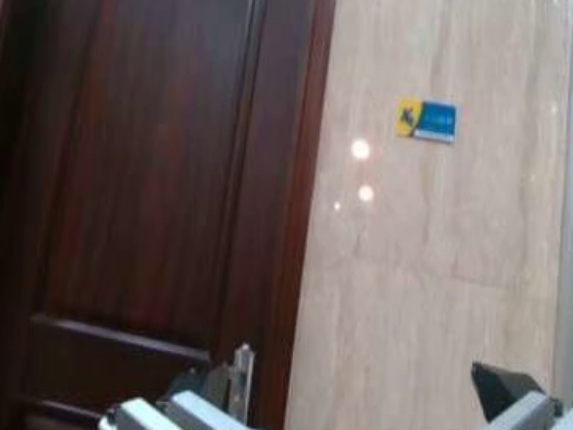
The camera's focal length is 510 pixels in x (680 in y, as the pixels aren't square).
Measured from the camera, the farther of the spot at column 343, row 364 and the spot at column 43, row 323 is the spot at column 43, row 323.
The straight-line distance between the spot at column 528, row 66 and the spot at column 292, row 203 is 53.7 centimeters.
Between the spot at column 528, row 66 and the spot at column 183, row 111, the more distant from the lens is the spot at column 183, row 111.
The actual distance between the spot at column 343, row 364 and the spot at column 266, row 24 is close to 62.7 centimeters.
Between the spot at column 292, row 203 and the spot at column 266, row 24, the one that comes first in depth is the spot at column 292, row 203.
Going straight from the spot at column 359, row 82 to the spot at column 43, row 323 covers 80.1 centimeters.
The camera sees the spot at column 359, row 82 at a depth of 107.8 centimeters.
